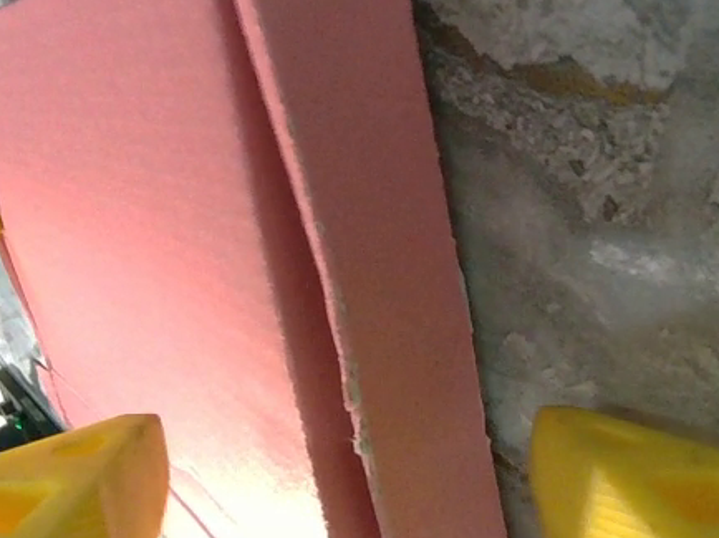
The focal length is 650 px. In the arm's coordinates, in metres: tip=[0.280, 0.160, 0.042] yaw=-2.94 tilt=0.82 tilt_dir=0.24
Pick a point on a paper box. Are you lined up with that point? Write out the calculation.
Paper box: at (194, 121)
Where the gripper would land if it went straight down: (372, 423)
Error right in the picture ≈ -0.027 m
Error up in the picture ≈ 0.042 m
Picture right, in the arm's axes = (cos(yaw), sin(yaw)) = (cos(-2.94), sin(-2.94)) = (-0.980, -0.200)
Picture up, in the arm's axes = (-sin(yaw), cos(yaw)) = (0.200, -0.980)
Move = error right × picture right + error up × picture up = -0.027 × (-0.980, -0.200) + 0.042 × (0.200, -0.980) = (0.035, -0.036) m
New position = tip + move = (0.280, 0.160) + (0.035, -0.036) = (0.315, 0.124) m
Distance to move = √(0.035² + (-0.036)²) = 0.050 m
Lined up (within 0.02 m)? 0.050 ≥ 0.02, so no
